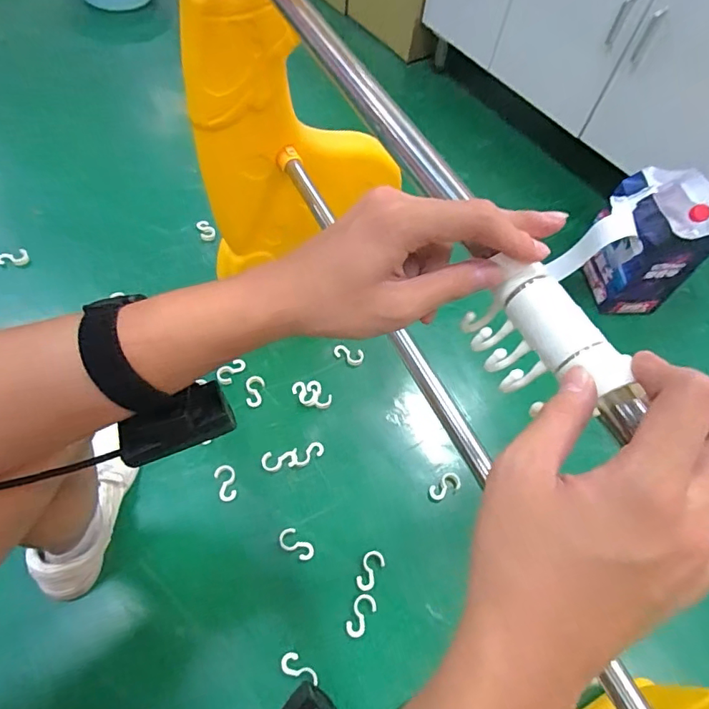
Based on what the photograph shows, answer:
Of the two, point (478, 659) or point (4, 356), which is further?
point (4, 356)

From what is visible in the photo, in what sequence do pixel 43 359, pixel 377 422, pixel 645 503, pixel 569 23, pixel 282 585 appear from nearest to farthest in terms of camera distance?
pixel 645 503
pixel 43 359
pixel 282 585
pixel 377 422
pixel 569 23

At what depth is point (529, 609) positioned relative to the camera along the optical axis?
18.1 cm

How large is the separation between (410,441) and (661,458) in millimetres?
745

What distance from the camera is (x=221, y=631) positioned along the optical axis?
744 millimetres

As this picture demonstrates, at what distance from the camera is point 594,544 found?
17.9 cm

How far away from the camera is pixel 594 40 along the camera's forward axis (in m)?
1.216

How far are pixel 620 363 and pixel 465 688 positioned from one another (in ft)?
0.483

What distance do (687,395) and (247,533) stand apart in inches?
29.34

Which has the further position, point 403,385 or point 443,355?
point 443,355

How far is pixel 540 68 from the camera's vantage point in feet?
4.502

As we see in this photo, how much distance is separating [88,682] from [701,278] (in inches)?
60.77

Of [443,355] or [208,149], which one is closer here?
[208,149]

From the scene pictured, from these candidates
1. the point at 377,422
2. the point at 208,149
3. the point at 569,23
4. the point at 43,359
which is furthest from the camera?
the point at 569,23

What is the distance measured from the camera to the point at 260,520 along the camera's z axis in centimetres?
82.2

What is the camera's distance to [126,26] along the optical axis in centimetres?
168.1

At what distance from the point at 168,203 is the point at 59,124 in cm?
37.5

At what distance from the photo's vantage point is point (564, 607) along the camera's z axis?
180 millimetres

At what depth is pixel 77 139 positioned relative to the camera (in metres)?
1.330

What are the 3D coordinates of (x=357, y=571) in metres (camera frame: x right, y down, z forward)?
(0.004, 0.342, 0.793)

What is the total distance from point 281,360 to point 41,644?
0.575 m

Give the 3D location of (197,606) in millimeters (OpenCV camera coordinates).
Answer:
(-239, 381, 757)

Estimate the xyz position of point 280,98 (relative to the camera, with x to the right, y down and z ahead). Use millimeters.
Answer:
(-98, -336, 658)
